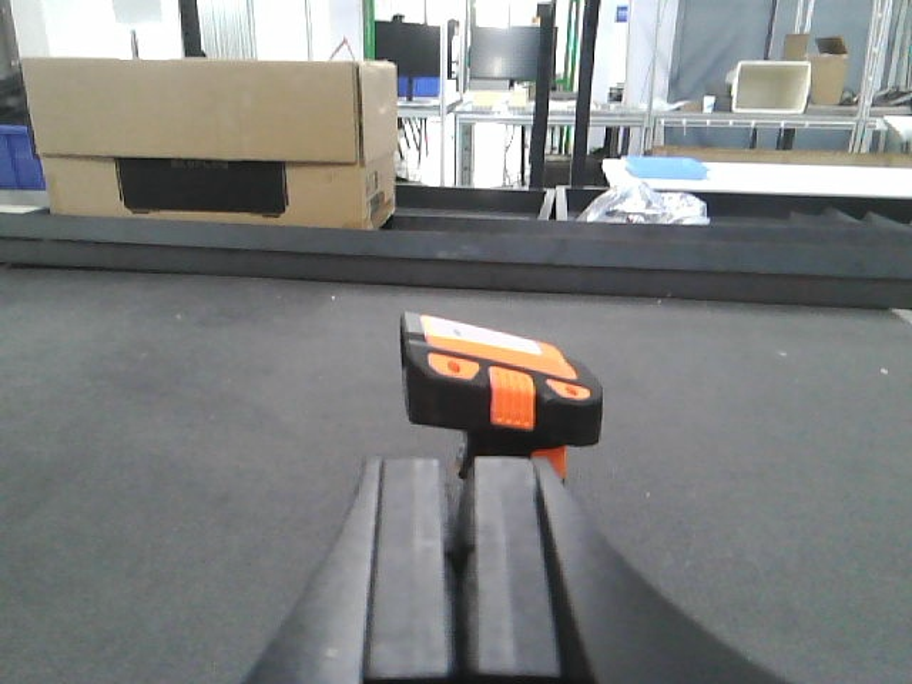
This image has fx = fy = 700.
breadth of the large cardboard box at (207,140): 22.0 cm
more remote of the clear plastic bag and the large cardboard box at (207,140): The clear plastic bag
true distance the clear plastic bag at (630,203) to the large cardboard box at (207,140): 101.7 cm
